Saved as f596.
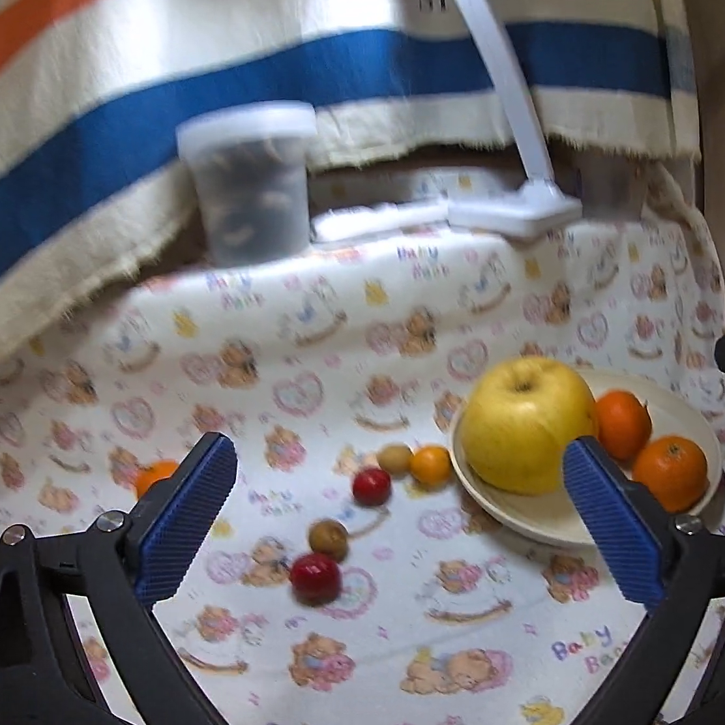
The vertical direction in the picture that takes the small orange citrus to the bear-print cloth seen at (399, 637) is down.
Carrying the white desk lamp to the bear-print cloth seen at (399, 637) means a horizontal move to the left in the frame.
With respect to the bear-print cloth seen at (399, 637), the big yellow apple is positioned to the right in the frame.
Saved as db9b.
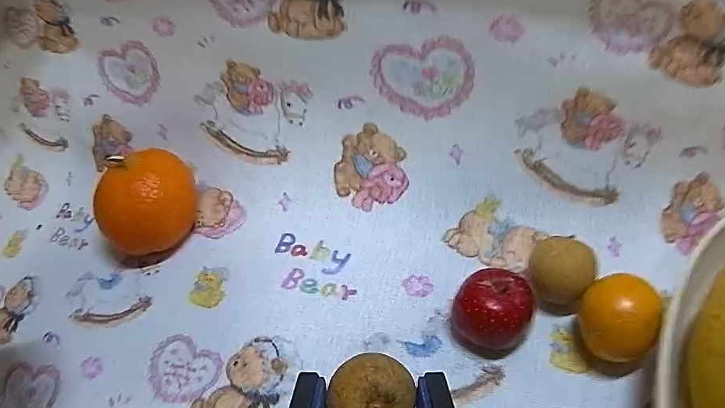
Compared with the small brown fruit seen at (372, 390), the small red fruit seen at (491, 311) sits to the right in the photo.
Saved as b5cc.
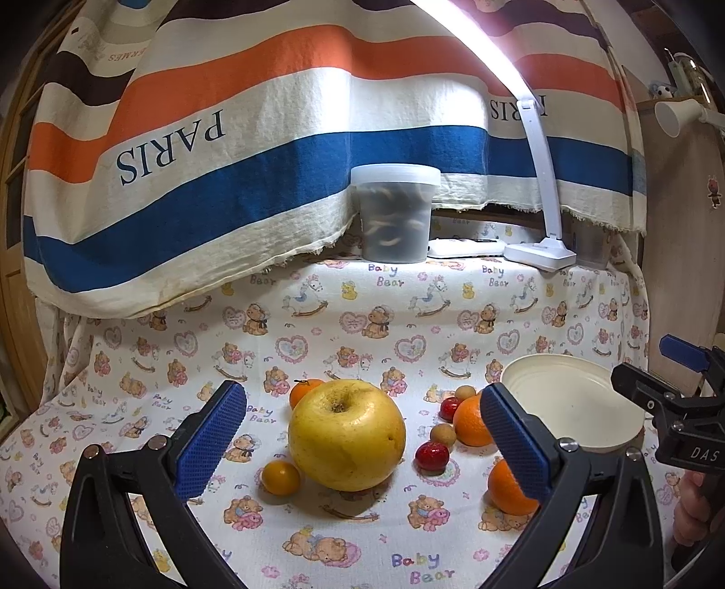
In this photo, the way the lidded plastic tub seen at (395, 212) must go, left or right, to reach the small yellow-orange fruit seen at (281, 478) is left.
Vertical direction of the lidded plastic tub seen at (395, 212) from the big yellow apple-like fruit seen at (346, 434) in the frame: up
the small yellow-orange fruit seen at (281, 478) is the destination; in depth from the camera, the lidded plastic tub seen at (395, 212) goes closer
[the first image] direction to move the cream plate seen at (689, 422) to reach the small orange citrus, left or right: left
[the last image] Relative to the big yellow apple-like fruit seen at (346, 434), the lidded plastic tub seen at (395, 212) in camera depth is farther.
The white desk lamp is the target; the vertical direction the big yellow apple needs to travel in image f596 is up.
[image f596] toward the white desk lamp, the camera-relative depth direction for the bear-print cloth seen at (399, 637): farther
